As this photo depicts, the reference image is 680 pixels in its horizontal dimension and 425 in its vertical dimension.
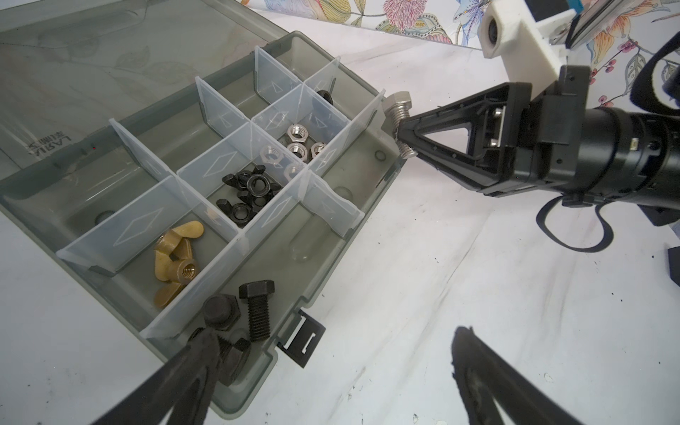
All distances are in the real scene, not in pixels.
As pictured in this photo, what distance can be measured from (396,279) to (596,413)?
24.2 centimetres

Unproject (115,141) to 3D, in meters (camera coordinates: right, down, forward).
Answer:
(-0.174, -0.047, 0.187)

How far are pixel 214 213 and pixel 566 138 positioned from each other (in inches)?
8.88

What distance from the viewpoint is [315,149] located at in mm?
275

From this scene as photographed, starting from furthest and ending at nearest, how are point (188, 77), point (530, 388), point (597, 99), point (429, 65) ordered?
1. point (597, 99)
2. point (429, 65)
3. point (188, 77)
4. point (530, 388)

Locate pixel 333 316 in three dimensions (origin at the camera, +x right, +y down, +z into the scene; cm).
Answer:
(-0.3, 9.2, 21.4)

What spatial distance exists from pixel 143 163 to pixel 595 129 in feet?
1.123

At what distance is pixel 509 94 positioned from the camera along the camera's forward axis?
0.164 meters

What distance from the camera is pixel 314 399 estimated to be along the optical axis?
0.608 feet

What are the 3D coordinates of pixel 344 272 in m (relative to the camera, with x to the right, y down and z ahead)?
(0.007, 0.060, 0.234)

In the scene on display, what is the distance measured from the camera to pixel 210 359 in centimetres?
8.9

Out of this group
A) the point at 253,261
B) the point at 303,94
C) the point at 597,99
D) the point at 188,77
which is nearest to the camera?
the point at 253,261

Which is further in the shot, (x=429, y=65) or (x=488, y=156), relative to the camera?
(x=429, y=65)

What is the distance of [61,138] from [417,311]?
34.0cm

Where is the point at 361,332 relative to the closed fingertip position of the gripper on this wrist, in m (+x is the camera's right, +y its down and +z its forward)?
(0.023, 0.056, 0.121)

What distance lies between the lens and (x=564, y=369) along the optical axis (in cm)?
25.6

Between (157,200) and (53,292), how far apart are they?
0.095 meters

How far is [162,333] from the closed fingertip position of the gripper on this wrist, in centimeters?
12.0

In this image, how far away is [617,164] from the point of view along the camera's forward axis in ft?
0.496

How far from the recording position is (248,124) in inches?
8.05

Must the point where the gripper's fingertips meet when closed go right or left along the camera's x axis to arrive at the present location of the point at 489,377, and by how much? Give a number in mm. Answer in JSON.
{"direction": "right", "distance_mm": 48}

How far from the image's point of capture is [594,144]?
0.153 meters

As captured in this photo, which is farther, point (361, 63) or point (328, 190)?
point (361, 63)

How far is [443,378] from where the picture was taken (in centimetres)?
21.8

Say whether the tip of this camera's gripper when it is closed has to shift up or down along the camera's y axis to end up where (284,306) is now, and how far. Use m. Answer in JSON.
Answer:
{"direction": "down", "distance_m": 0.030}

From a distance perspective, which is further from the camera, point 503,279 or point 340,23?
point 340,23

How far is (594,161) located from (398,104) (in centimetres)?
13.7
